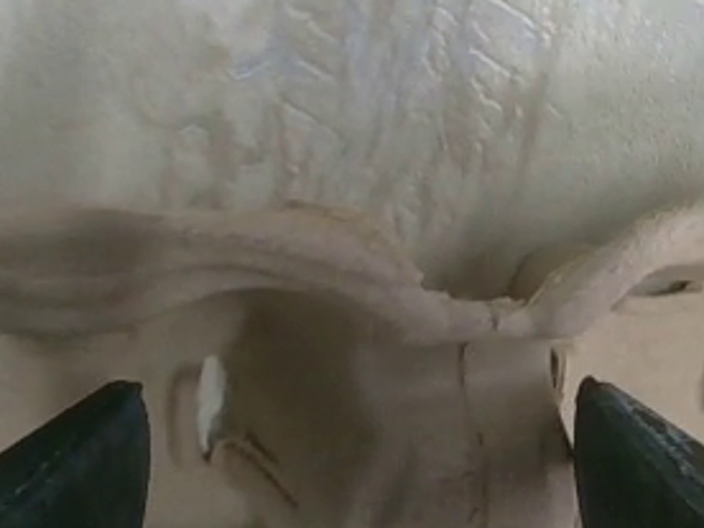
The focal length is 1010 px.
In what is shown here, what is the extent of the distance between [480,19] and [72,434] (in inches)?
3.65

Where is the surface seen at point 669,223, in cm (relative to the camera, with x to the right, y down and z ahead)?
(4.3, -0.6, 13.6)

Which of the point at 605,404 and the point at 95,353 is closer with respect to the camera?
the point at 605,404

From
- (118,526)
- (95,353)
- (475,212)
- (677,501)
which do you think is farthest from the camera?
(475,212)

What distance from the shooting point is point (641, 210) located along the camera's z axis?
186mm

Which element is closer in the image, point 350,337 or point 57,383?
point 350,337

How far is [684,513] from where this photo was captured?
0.095 meters

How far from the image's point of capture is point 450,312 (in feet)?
0.418

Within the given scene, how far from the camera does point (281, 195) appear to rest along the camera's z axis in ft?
0.542

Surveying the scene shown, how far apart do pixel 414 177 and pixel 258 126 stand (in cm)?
2.8

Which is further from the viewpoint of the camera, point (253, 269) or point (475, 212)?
point (475, 212)

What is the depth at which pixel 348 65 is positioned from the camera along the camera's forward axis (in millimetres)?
161

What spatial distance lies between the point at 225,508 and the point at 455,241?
0.202 feet

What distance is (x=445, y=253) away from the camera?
178mm

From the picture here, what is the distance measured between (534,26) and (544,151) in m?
0.022

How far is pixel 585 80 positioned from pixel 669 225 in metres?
0.046

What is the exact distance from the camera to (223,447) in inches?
6.42

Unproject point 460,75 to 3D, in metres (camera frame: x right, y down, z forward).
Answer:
(0.018, -0.031, 0.167)

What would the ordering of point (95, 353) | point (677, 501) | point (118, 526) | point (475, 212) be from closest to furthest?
point (677, 501)
point (118, 526)
point (95, 353)
point (475, 212)

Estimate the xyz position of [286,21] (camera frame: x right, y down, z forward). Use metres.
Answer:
(-0.010, -0.037, 0.156)

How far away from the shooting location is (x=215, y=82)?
156 millimetres

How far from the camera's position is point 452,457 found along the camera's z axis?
136mm
